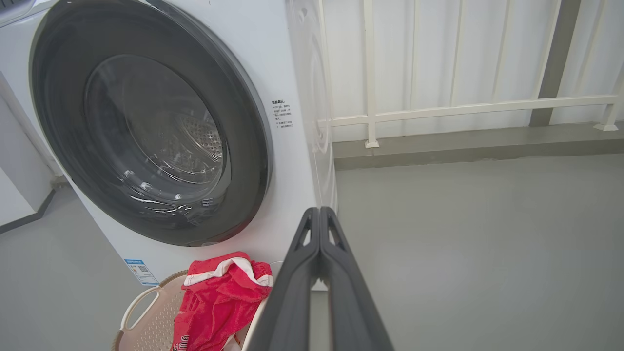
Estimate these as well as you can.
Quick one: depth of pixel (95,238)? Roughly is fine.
110 centimetres
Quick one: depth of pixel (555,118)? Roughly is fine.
124 centimetres
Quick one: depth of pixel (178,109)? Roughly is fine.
47 centimetres
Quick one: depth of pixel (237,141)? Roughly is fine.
41 centimetres
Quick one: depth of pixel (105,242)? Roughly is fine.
105 centimetres
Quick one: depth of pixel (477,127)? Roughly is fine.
134 centimetres
